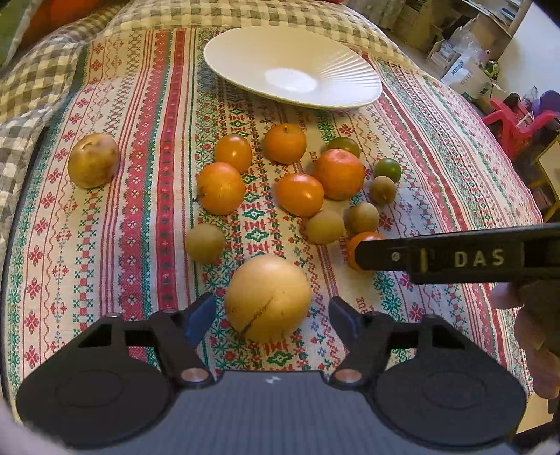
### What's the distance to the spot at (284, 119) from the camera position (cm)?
Roughly 25.4 cm from the viewpoint.

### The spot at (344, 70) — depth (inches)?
11.2 in, roughly.

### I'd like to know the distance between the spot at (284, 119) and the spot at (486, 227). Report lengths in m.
Somewhere around 0.292 m.

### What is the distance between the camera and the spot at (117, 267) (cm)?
Around 16.7 cm.

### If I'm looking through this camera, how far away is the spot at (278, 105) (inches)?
About 10.2 in.

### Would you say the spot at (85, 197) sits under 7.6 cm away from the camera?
no

